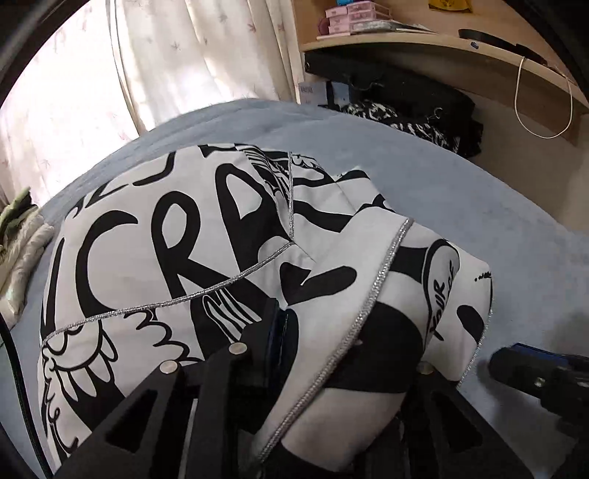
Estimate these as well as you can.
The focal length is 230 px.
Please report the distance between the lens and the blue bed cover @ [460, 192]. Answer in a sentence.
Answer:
I'd estimate 8.5 inches.
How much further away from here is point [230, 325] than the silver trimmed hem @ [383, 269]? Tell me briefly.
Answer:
About 2.3 inches further away.
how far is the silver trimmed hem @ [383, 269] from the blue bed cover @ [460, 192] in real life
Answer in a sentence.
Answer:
It's about 8.8 inches.
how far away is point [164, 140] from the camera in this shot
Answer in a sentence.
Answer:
Point [164, 140] sits about 19.6 inches away.
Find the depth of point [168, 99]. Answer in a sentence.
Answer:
I'd say 30.3 inches.
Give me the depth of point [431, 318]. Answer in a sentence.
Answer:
That's 3.1 inches.
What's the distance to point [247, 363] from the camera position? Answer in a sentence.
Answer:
It's roughly 2.7 inches from the lens.
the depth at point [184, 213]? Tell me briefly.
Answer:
Maybe 6.5 inches.
